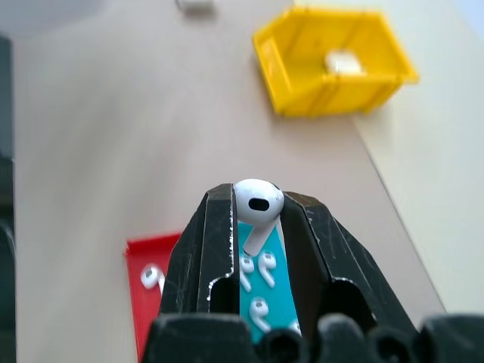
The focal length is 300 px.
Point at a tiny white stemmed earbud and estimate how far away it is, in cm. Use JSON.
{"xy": [259, 309], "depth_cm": 26.2}
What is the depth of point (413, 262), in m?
0.326
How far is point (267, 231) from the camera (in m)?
0.110
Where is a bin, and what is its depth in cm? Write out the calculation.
Position in the image: (293, 47)
Opposite edges: (260, 64), (404, 54)
Span in the image = √((404 - 260)² + (64 - 54)²) = 144 px
True span ≈ 17.4 cm
Depth = focal length · true span / span in the image = 300 · 17.4 / 144 = 36.2 cm
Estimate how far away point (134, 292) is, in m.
0.251
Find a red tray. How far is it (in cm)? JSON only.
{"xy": [153, 249], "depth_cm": 26.8}
